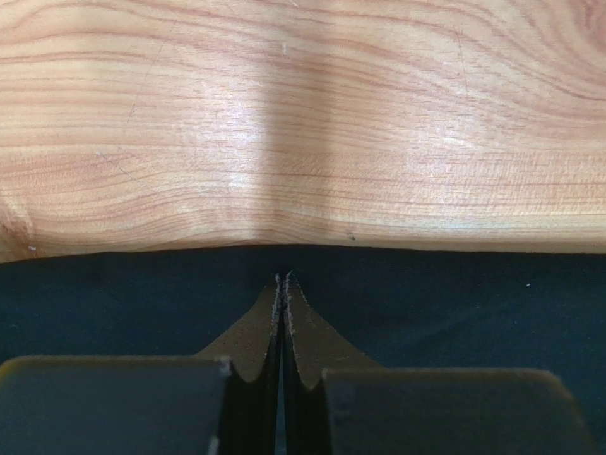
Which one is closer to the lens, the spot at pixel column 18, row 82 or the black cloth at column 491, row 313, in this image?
The spot at pixel column 18, row 82
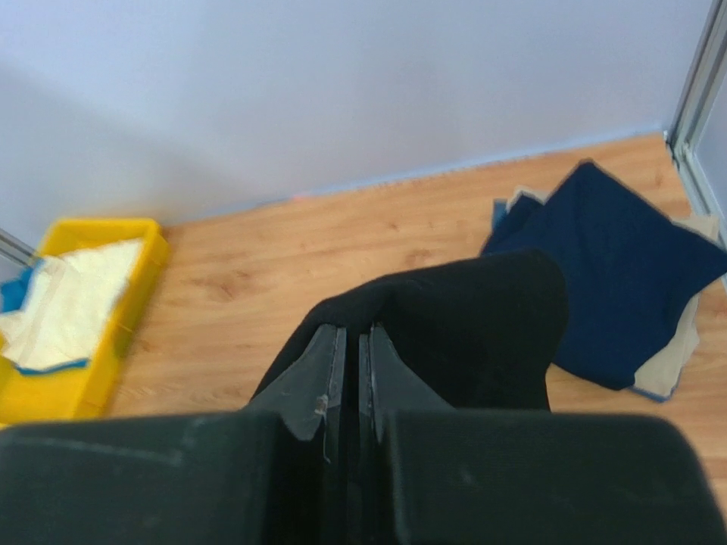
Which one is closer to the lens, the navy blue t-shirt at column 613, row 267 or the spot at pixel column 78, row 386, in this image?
The navy blue t-shirt at column 613, row 267
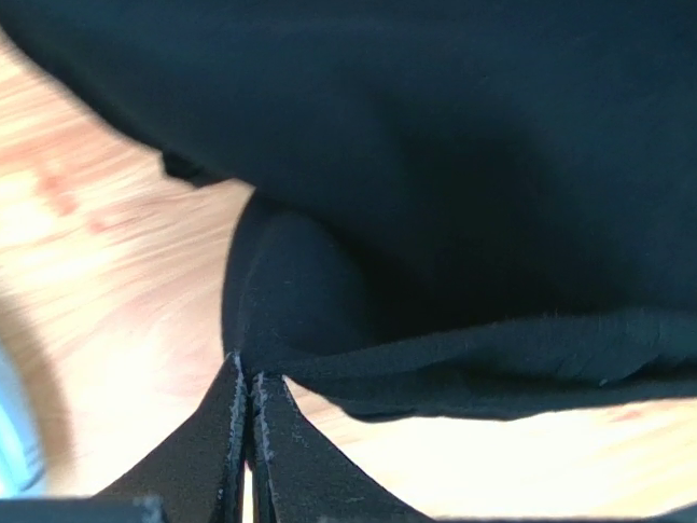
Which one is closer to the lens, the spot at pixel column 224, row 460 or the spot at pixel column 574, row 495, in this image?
The spot at pixel column 224, row 460
